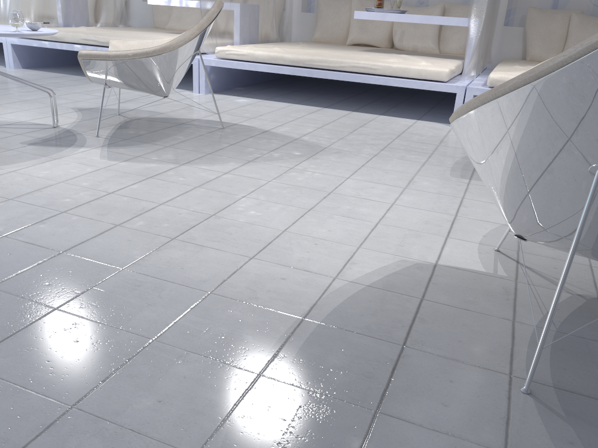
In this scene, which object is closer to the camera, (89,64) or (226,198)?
(226,198)

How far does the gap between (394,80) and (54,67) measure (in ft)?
12.5

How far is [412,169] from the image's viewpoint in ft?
9.01

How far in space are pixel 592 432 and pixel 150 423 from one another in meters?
0.85

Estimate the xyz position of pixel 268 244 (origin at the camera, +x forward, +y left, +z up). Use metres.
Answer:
(1.77, 0.10, -0.07)

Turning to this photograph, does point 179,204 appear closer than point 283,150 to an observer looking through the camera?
Yes

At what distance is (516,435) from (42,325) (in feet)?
3.51

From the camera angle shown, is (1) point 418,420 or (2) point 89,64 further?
(2) point 89,64

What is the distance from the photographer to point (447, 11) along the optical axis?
5.43 metres

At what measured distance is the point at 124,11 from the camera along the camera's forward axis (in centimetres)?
666

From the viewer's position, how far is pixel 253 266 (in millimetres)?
1614

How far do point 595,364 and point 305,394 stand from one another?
0.70m

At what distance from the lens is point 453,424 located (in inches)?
40.7

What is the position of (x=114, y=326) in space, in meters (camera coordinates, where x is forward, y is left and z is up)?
(1.27, 0.44, -0.25)

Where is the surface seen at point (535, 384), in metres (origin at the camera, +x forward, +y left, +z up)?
(1.17, -0.52, -0.35)

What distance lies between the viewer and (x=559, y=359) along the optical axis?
49.5 inches

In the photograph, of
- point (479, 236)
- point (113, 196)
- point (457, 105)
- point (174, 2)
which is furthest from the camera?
point (174, 2)

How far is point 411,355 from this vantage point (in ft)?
4.06

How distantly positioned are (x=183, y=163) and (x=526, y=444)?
2.01 meters

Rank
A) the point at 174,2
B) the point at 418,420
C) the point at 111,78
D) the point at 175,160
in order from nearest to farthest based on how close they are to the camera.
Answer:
1. the point at 418,420
2. the point at 175,160
3. the point at 111,78
4. the point at 174,2

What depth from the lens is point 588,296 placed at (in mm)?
1561

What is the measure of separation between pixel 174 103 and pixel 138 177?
1933 millimetres

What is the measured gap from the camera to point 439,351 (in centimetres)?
126
